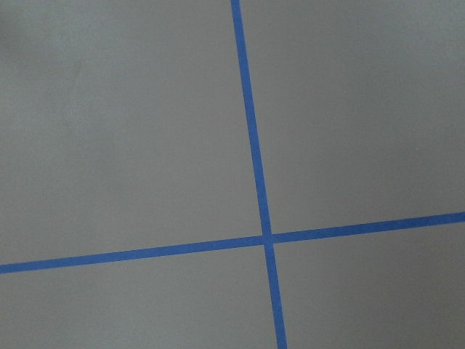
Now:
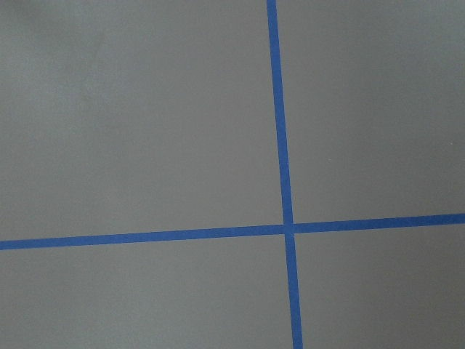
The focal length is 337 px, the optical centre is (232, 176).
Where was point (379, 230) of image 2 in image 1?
[354, 236]
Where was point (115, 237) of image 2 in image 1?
[101, 256]
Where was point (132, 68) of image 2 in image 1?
[110, 93]
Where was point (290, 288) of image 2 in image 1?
[272, 297]
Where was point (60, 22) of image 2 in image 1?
[39, 53]
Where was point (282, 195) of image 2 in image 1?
[260, 207]
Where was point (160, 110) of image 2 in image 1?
[138, 131]
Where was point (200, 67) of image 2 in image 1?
[175, 88]
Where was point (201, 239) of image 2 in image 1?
[184, 254]
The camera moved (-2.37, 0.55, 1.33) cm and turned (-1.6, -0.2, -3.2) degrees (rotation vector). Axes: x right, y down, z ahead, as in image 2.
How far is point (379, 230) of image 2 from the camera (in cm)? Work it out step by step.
Match in image 1: (354, 236)
Lens distortion: small
With the camera's turn undone = (354, 236) rotated by (1.6, 0.2, 3.2) degrees = (351, 233)
Disparity in x = 351 - 379 = -28 px
Pixels from centre = 351 - 232 = 119 px
Depth = (focal length * move right - pixels from centre * move ahead) / disparity = (337 * (-2.37) - 119 * 1.33) / (-28) = (-798.69 - 158.27) / (-28) = -956.96 / (-28) = 34.2 cm
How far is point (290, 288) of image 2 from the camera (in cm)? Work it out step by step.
Match in image 1: (272, 297)
Lens distortion: small
With the camera's turn undone = (272, 297) rotated by (1.6, 0.2, 3.2) degrees = (266, 289)
Disparity in x = 266 - 290 = -24 px
Pixels from centre = 266 - 232 = 34 px
Depth = (focal length * move right - pixels from centre * move ahead) / disparity = (337 * (-2.37) - 34 * 1.33) / (-24) = (-798.69 - 45.22) / (-24) = -843.91 / (-24) = 35.2 cm
